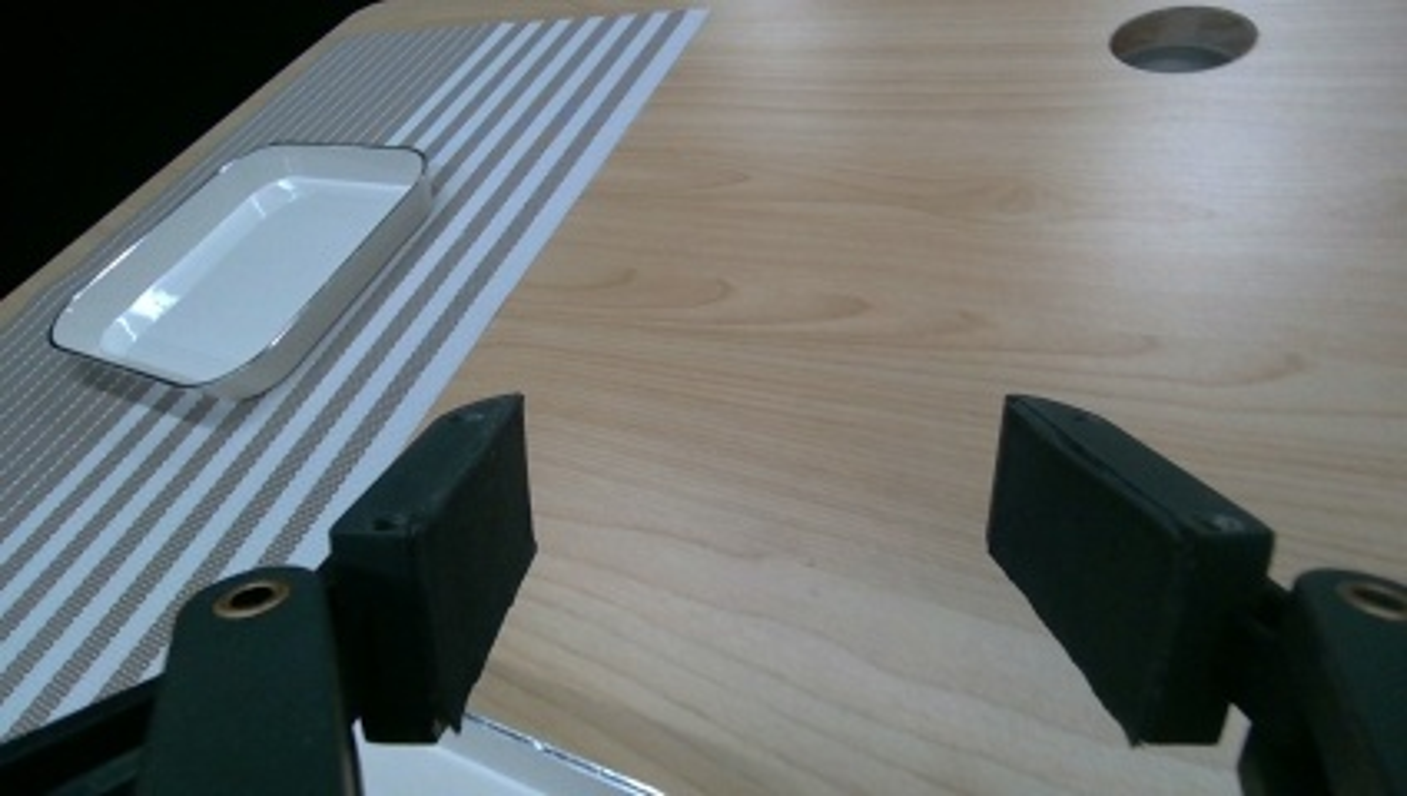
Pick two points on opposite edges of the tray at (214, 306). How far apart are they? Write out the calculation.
True size ≈ 15.3 cm
Edges: (139, 372), (387, 147)
Apparent size = √((387 − 139)² + (372 − 147)²) = 335 px
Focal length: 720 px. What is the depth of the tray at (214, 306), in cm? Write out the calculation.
Depth = focal length × true size ÷ apparent size = 720 × 15.3 ÷ 335 = 32.9 cm
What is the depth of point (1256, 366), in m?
0.193
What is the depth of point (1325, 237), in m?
0.212
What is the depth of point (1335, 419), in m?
0.180
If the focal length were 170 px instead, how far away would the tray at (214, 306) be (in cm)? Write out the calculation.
Depth = focal length × true size ÷ apparent size = 170 × 15.3 ÷ 335 = 7.8 cm
